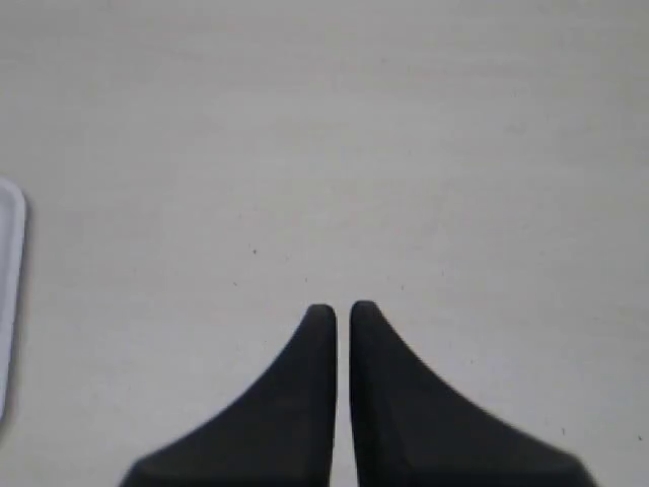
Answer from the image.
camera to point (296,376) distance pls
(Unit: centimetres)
8.2

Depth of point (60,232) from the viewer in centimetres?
36.2

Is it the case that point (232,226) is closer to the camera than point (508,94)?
yes

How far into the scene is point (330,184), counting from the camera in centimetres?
38.4

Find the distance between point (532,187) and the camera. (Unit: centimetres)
38.7

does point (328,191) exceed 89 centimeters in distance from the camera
no

